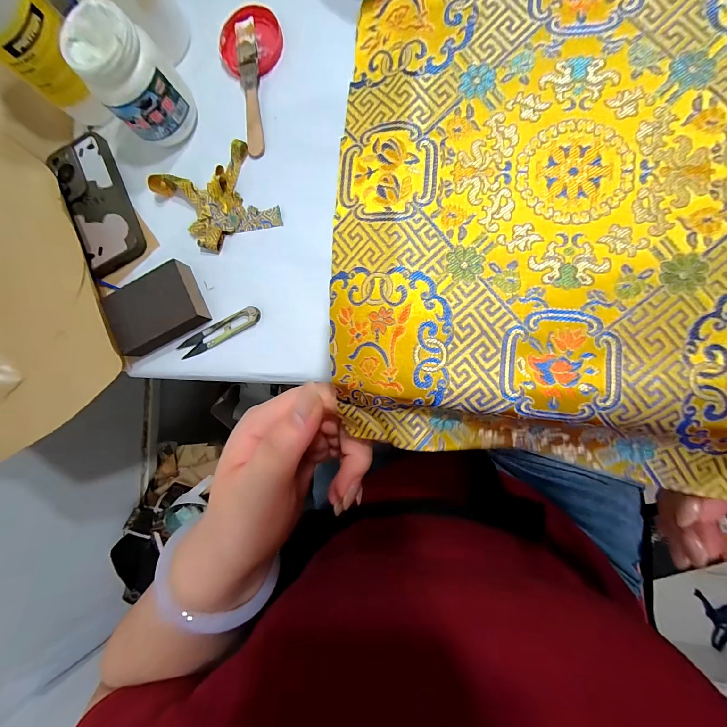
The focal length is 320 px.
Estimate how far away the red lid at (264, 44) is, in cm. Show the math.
Endpoints: (259, 4), (259, 78)
Physical size ≈ 8.2 cm
Apparent size = 78 - 4 = 74 px
Depth = focal length * physical size / apparent size = 320 * 8.2 / 74 = 35.5 cm
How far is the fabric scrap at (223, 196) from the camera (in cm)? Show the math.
Endpoints: (148, 188), (247, 144)
Physical size ≈ 11.7 cm
Apparent size = sqrt((247 - 148)^2 + (188 - 144)^2) = 108 px
Depth = focal length * physical size / apparent size = 320 * 11.7 / 108 = 34.7 cm
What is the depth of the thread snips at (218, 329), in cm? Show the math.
Endpoints: (178, 350), (256, 307)
Physical size ≈ 9.7 cm
Apparent size = sqrt((256 - 178)^2 + (350 - 307)^2) = 89 px
Depth = focal length * physical size / apparent size = 320 * 9.7 / 89 = 34.9 cm
